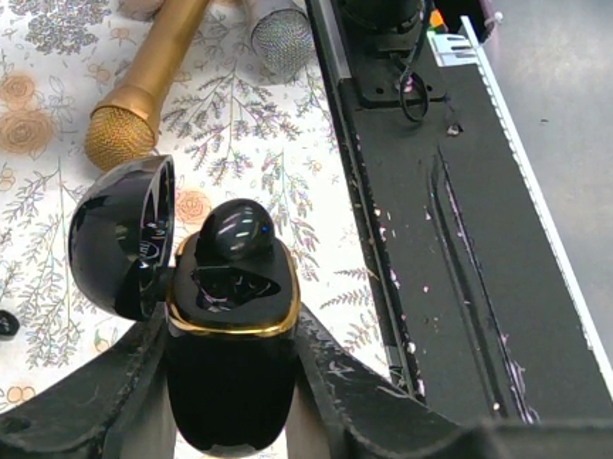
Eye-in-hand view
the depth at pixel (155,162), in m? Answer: 0.115
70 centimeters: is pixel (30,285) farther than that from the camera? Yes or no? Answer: No
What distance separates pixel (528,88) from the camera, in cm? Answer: 52.3
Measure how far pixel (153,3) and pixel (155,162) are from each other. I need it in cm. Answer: 42.5
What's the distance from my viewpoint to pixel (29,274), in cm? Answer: 38.4
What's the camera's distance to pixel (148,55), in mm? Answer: 441
